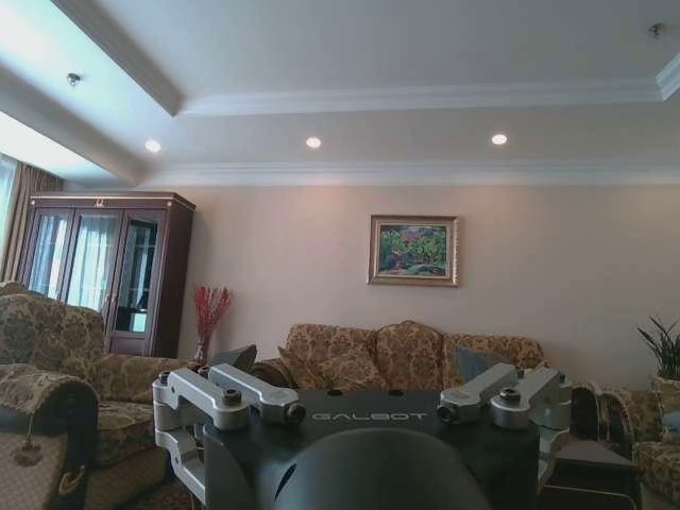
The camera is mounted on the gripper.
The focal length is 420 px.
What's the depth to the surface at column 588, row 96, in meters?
2.75
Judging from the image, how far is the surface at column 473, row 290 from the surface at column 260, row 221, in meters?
2.08
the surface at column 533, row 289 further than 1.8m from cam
Yep
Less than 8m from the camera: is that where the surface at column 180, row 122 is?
Yep
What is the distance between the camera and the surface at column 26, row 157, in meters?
3.80
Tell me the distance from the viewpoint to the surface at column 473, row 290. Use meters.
3.61
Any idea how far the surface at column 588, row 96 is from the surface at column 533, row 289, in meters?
1.56
